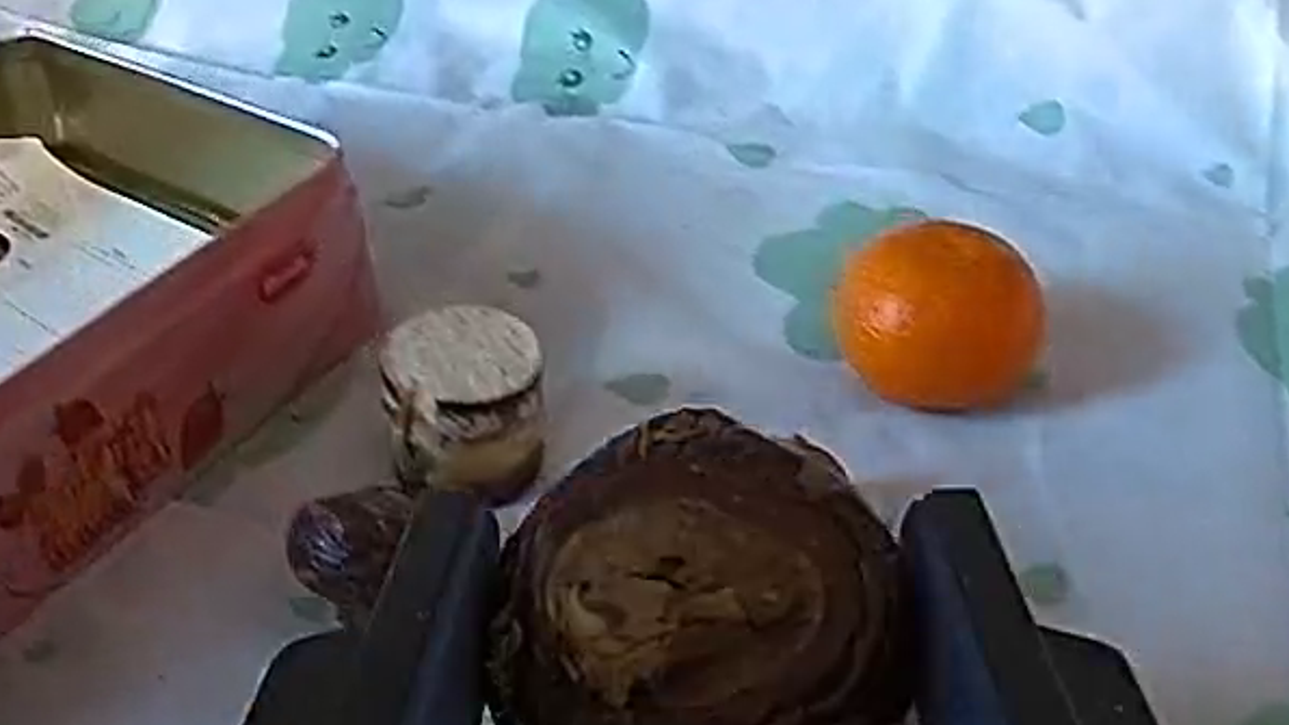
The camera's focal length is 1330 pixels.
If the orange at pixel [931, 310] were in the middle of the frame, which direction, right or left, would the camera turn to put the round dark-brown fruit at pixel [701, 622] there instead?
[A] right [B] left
[B] left
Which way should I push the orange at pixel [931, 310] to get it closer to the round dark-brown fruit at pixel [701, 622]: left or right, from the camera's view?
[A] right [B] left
[B] left
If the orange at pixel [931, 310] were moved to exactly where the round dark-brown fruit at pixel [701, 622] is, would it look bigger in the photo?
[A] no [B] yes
[B] yes
